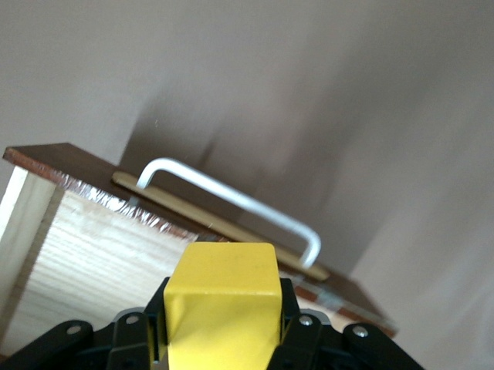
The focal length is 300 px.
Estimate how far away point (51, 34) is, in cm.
35.1
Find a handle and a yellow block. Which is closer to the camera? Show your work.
Handle: pixel (168, 165), depth ≈ 24.5 cm
Yellow block: pixel (221, 293), depth ≈ 12.1 cm
Compare the depths: 12.1 < 24.5
Closer to the camera: yellow block
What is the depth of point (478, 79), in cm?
37.7
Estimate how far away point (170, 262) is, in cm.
29.7
